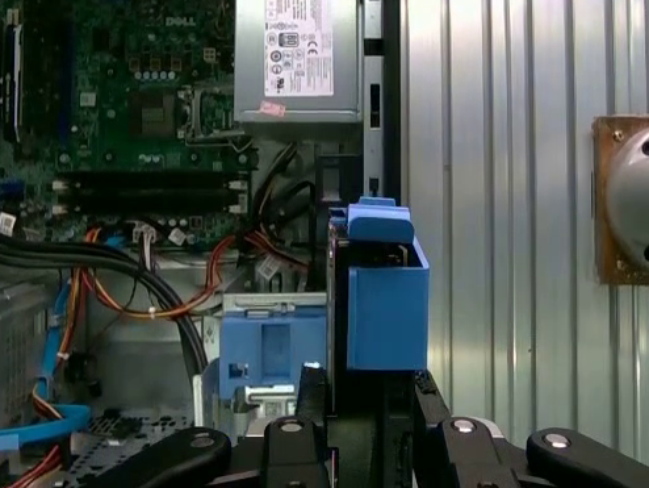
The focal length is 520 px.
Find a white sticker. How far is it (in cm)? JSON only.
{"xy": [300, 21], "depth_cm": 32.4}
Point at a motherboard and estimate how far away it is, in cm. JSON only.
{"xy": [116, 130], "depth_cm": 45.5}
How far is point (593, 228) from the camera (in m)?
0.486
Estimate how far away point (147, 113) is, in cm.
45.6
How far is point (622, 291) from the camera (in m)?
0.485
